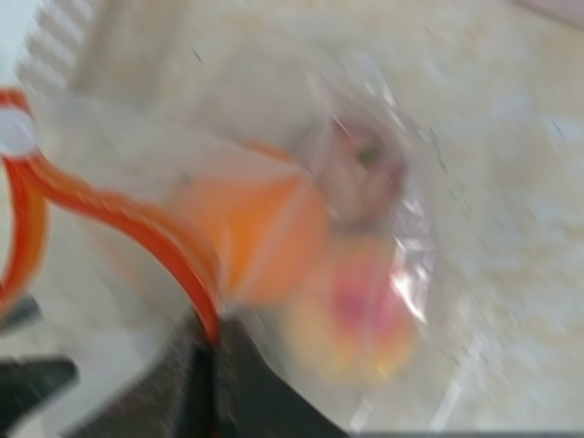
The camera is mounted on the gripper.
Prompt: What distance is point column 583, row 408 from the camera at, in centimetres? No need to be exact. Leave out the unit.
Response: 35

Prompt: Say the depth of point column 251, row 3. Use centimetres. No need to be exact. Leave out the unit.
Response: 38

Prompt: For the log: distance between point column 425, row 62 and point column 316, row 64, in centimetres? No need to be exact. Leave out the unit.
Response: 6

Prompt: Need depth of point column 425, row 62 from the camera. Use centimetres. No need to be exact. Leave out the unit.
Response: 37

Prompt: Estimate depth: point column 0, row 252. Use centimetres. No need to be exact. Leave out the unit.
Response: 38

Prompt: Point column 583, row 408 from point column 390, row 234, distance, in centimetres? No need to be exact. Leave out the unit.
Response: 14

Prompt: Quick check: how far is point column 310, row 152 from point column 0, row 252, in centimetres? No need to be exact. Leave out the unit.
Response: 20

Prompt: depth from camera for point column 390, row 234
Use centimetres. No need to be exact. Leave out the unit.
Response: 36

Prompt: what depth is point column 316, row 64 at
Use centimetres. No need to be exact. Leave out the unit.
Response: 37

